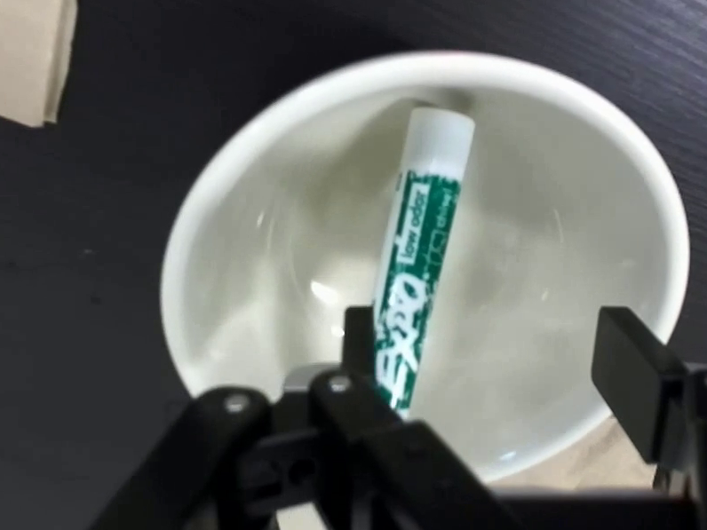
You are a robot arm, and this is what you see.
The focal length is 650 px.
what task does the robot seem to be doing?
picking or placing a marker in a bowl
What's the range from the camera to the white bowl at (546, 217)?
0.196 metres
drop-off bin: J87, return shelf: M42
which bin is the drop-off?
J87
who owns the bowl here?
can't tell from the photo
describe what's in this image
A black gripper is over a white bowl with a green-and-white Expo marker in it, on a dark table with some tan material at the edges.
